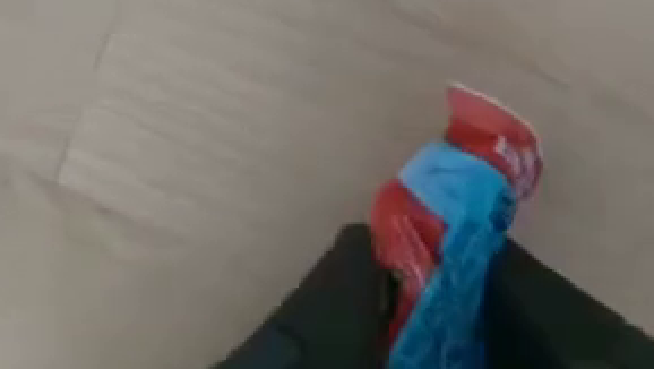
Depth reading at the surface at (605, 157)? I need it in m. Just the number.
0.110
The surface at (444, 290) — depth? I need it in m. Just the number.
0.091
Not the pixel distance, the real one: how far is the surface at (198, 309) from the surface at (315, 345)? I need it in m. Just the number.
0.056
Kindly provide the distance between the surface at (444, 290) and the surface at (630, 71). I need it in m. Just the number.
0.046
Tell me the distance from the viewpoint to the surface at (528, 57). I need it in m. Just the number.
0.108
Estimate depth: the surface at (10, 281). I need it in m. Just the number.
0.125
